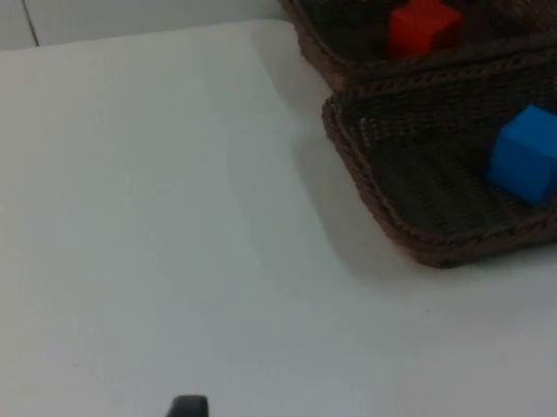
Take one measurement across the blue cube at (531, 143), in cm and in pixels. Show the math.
Physical size ≈ 7.2 cm
Opposite edges: (518, 196), (540, 109)
Apparent size = √((540 - 518)² + (196 - 109)²) = 90 px
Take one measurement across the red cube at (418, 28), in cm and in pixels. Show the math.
Physical size ≈ 6.8 cm
Opposite edges: (389, 28), (461, 28)
Apparent size = 461 - 389 = 72 px
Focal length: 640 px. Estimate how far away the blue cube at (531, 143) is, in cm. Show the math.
Distance = focal length × physical size / apparent size = 640 × 7.2 / 90 = 51.2 cm
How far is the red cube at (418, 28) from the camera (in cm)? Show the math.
Distance = focal length × physical size / apparent size = 640 × 6.8 / 72 = 60.4 cm
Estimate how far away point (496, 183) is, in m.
0.540
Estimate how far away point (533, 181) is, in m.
0.514
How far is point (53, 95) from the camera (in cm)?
67.5
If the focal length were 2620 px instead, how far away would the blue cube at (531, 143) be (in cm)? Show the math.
Distance = focal length × physical size / apparent size = 2620 × 7.2 / 90 = 209.6 cm
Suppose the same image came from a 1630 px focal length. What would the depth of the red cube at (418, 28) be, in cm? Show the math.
Distance = focal length × physical size / apparent size = 1630 × 6.8 / 72 = 153.9 cm
